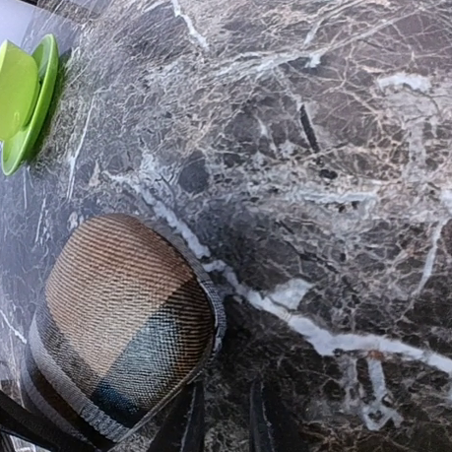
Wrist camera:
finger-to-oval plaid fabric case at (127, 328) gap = 37 millimetres.
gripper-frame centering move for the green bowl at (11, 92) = 201 millimetres to the left, 91 millimetres up.
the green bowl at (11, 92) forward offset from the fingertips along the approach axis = 219 millimetres.
